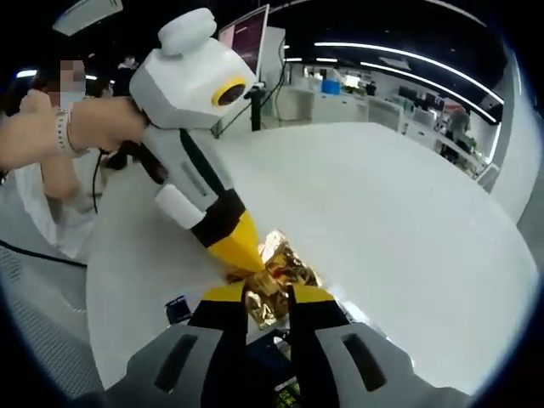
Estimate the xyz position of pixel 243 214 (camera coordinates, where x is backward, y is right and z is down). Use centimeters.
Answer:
(-14.7, -2.1, 0.8)

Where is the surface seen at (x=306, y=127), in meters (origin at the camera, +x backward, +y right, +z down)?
(-0.529, 0.118, -0.245)

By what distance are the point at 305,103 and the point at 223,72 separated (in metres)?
3.54

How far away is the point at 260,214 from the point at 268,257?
3.17 inches

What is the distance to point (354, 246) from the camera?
0.18 metres

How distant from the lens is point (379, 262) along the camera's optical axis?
0.16 metres

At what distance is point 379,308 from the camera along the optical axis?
11.9cm

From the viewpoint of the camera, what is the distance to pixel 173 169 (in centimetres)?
9.4

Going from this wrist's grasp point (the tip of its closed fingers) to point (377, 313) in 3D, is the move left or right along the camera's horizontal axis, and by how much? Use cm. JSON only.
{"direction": "right", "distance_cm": 8.4}

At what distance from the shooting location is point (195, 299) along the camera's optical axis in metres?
0.13

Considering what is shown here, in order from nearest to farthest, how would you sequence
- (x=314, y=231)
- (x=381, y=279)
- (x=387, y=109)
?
(x=381, y=279) < (x=314, y=231) < (x=387, y=109)

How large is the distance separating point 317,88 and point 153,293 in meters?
3.22

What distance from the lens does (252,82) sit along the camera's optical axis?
11.5cm

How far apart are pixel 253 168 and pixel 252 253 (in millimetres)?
197

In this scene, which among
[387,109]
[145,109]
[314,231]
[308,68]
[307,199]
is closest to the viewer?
[145,109]

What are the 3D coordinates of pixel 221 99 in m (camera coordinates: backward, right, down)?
(-0.101, -0.031, -0.070)

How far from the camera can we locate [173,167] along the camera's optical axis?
94 mm

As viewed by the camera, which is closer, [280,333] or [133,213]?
[280,333]

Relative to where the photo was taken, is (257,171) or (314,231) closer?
(314,231)

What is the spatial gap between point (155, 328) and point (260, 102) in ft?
2.16

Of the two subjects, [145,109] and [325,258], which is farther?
[325,258]

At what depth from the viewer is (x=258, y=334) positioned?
0.11m

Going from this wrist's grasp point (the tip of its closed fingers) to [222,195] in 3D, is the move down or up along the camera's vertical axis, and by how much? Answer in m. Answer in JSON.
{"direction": "up", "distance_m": 0.063}

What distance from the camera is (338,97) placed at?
6.893 feet

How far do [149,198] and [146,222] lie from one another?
0.182ft

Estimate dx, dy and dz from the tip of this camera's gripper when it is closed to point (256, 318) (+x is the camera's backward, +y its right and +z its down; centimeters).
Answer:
(0.9, -2.1, 3.2)

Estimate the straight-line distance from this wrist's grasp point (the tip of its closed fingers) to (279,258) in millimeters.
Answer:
18
